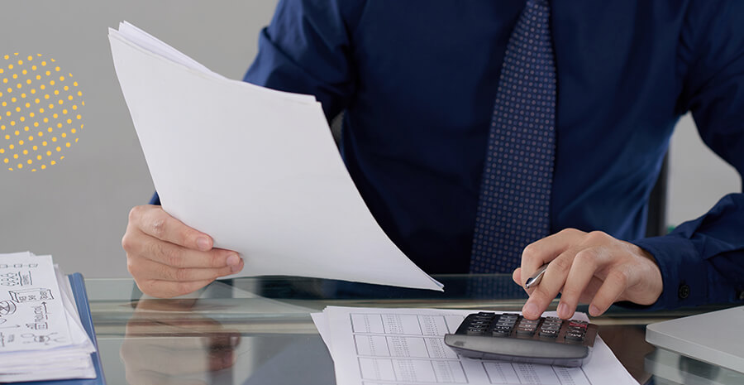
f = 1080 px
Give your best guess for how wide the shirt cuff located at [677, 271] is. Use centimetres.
My estimate is 8.0 centimetres.
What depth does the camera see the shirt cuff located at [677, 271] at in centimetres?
It's about 114.2 centimetres away.
